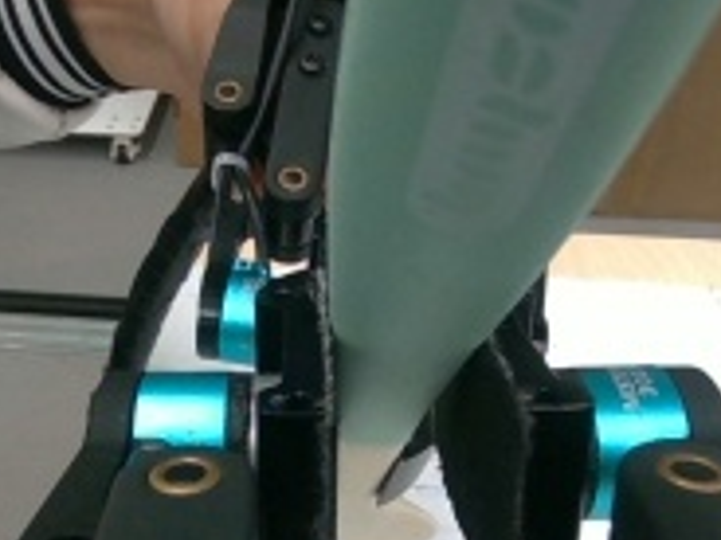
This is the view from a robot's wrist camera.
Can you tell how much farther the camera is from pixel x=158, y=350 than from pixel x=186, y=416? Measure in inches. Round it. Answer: About 16 inches.
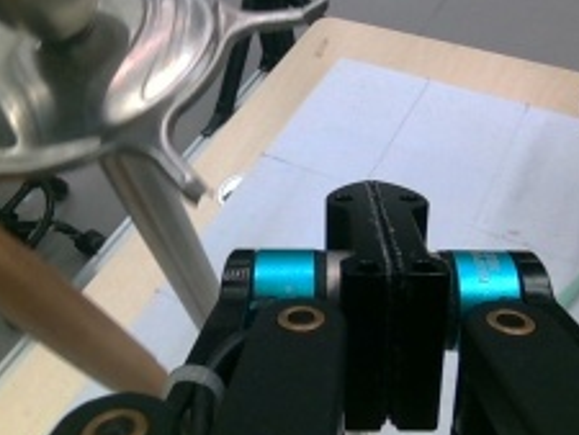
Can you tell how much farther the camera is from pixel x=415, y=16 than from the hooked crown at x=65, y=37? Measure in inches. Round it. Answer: About 65 inches.
